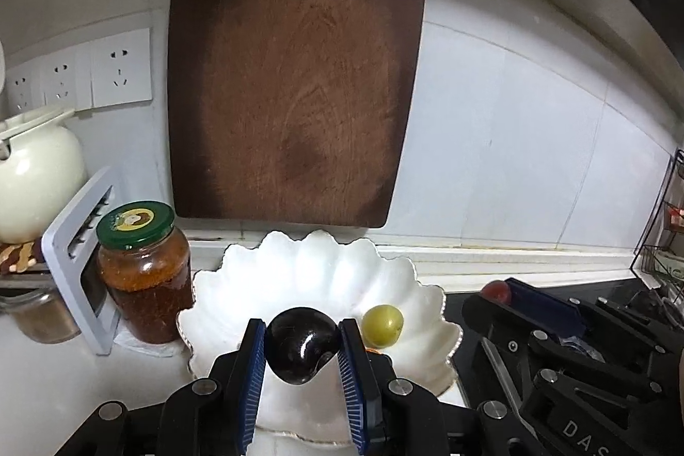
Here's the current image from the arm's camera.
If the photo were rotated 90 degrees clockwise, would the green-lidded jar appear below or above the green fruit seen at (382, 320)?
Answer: above
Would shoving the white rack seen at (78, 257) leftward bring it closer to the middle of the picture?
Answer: no
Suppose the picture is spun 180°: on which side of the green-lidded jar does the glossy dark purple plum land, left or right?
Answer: left
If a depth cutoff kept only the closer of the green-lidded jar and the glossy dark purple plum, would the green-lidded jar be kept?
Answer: no
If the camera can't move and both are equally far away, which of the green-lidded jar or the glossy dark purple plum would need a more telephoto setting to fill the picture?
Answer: the glossy dark purple plum
